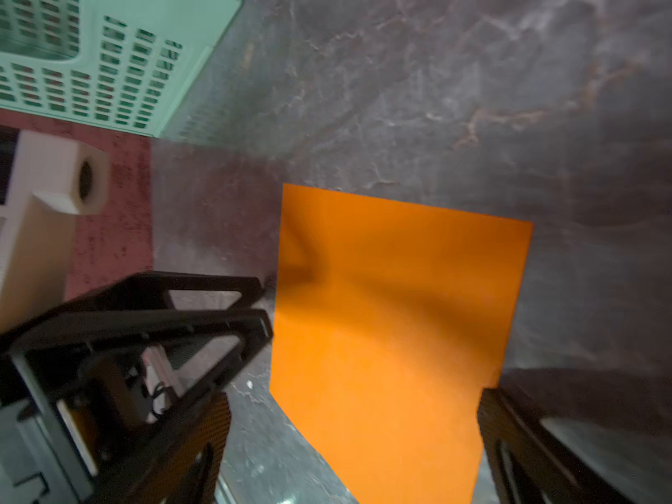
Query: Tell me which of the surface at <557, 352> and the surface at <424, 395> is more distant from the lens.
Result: surface at <424, 395>
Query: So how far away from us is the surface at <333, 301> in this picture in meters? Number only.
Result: 0.155
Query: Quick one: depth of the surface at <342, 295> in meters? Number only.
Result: 0.150
